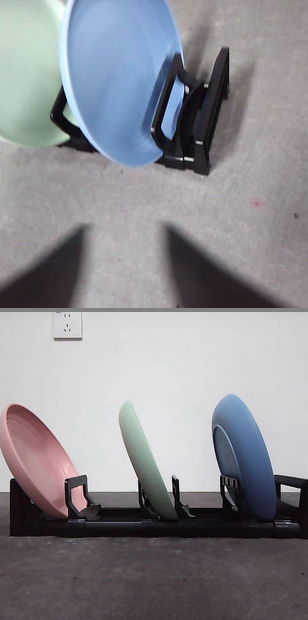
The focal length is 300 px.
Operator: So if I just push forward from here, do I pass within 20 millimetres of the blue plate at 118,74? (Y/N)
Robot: N
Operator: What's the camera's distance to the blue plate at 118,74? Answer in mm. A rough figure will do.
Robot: Around 315 millimetres
